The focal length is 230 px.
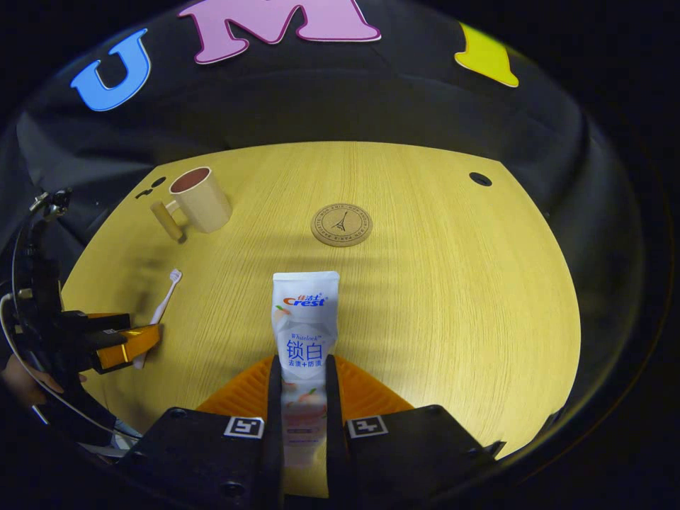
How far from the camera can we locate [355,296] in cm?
27.2

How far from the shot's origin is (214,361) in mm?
210

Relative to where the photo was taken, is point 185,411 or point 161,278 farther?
point 161,278

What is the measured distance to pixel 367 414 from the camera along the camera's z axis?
0.244 feet

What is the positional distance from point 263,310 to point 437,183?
408mm

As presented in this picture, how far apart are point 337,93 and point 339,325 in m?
0.491

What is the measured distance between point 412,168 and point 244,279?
416 millimetres

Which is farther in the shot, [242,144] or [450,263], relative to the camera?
[242,144]

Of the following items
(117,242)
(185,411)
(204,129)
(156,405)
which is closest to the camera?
(185,411)

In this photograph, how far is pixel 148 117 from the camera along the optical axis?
328mm

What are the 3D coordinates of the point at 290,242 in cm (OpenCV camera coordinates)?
(-7.1, -2.1, 32.5)

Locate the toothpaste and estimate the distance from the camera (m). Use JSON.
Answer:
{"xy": [304, 326], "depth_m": 0.124}

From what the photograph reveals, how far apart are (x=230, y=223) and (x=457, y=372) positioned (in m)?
0.418

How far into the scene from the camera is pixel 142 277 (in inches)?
10.94

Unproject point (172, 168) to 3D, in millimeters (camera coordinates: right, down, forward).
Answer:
(-502, -315, 515)

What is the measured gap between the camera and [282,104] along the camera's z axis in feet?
1.281

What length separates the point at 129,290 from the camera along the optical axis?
0.260m

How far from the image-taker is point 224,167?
48.5cm
